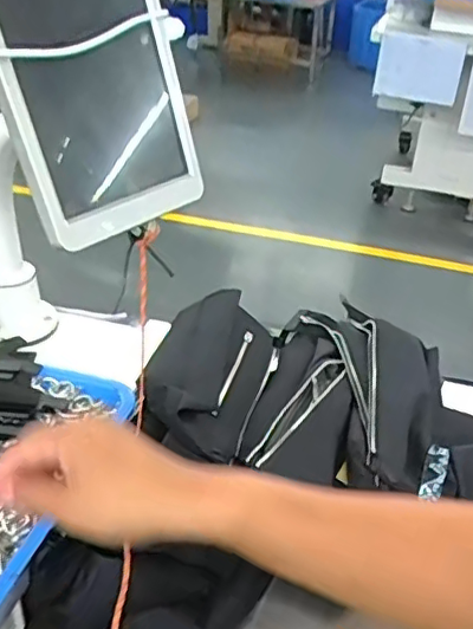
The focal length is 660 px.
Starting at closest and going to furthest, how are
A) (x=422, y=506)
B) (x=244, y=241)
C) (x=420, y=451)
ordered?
(x=422, y=506) → (x=420, y=451) → (x=244, y=241)

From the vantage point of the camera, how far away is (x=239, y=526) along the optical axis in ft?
1.253

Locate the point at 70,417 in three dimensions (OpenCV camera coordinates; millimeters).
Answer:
(-147, 93, 595)

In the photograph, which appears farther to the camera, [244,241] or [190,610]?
[244,241]

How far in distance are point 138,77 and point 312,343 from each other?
35.6cm

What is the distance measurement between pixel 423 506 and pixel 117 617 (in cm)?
26.4

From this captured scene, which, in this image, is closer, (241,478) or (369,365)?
(241,478)

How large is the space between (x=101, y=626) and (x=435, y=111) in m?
2.365

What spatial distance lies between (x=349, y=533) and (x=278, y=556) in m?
0.045

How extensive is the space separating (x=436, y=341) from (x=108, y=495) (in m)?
2.193

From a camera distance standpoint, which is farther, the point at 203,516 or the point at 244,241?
the point at 244,241

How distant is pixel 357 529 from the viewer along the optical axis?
375 millimetres

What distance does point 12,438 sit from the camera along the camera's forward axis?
0.561 m

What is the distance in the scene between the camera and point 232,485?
1.296ft

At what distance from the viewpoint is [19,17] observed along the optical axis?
440 mm

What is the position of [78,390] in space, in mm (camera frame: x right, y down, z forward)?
(-145, 71, 618)

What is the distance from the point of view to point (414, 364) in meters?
0.710

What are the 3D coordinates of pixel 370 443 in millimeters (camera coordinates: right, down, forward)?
(128, 124, 617)

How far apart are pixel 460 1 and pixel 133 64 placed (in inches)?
87.43

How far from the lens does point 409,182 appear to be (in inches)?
107.15

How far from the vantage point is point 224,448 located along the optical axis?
0.595 m

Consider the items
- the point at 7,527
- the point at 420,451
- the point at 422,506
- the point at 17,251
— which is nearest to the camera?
the point at 422,506

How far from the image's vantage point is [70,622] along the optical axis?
503mm
